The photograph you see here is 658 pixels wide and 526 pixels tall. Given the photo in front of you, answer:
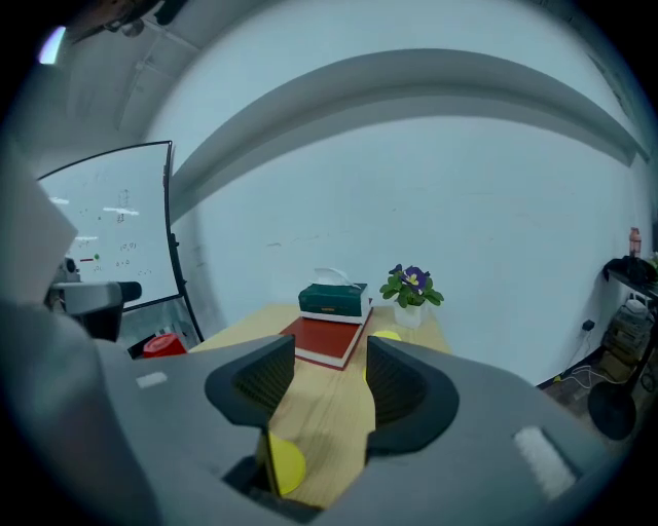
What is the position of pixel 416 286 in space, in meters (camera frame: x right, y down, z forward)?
(0.167, 0.051, 0.283)

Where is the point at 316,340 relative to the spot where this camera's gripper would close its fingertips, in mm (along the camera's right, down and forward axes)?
(-26, 111, 189)

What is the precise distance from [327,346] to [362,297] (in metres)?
0.12

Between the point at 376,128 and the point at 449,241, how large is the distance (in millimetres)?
418

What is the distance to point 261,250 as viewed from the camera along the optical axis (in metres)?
0.61

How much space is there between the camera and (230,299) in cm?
73.1

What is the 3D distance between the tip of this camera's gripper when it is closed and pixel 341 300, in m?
0.22

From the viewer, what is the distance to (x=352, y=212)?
47.1cm

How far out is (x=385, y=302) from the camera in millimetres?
464

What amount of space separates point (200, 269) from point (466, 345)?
136.5 cm

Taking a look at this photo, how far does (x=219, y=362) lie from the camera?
1.88 inches

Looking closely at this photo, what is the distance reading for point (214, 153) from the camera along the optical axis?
1.764 ft

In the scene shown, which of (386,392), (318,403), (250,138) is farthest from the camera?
(250,138)

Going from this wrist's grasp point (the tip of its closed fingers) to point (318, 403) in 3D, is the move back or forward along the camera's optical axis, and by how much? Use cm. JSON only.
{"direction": "forward", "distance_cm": 7.4}

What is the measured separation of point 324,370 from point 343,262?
1.072 feet

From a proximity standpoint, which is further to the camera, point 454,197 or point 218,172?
point 218,172

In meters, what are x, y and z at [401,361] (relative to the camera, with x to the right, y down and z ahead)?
(0.033, 0.049, 0.063)

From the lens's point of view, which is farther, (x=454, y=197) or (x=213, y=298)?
(x=213, y=298)

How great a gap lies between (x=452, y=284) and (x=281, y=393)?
51.9 centimetres

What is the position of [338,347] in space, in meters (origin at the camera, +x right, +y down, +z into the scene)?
(0.012, 0.161, 0.263)

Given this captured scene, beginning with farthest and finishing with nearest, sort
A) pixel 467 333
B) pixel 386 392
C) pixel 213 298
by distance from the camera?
pixel 213 298, pixel 467 333, pixel 386 392

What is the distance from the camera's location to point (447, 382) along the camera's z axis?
4.1 cm

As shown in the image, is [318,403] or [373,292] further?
[373,292]

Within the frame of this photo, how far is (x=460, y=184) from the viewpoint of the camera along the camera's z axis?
353 millimetres

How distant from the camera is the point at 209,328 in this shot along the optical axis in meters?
0.89

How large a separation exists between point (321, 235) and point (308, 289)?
8.18 inches

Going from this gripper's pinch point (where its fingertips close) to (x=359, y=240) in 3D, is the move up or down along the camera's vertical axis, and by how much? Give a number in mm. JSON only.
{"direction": "up", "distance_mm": 114}
